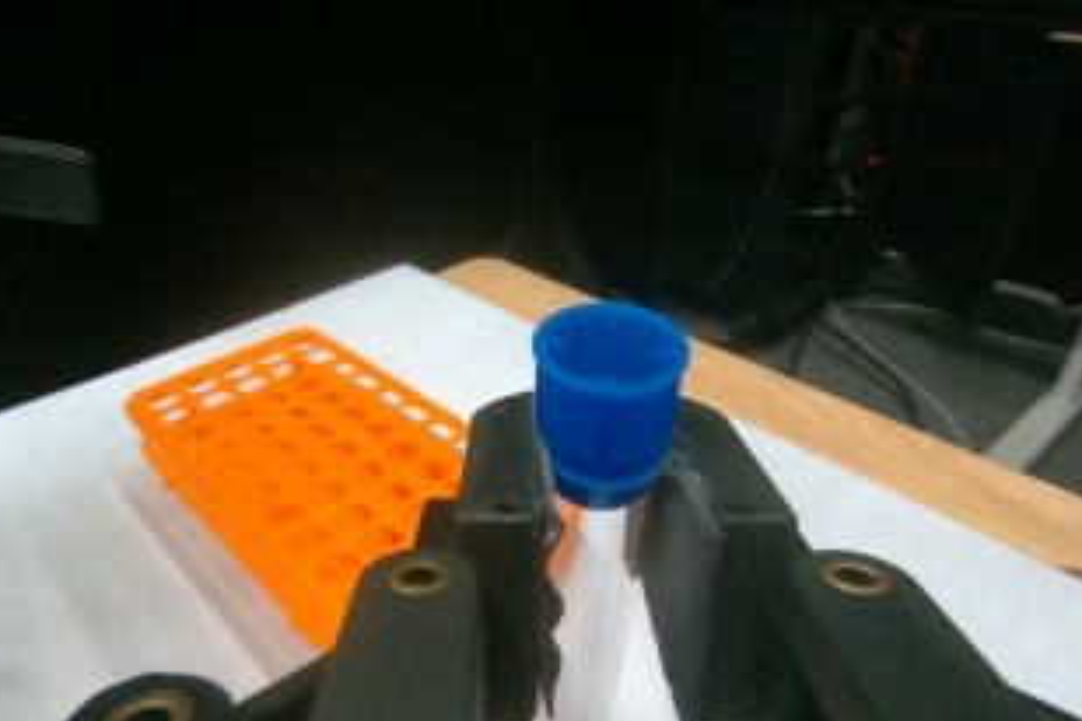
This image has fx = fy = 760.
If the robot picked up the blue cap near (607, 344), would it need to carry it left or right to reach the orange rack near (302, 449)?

Left.

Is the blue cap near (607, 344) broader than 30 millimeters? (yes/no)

No.

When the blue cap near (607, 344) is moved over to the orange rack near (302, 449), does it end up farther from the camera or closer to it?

Farther.

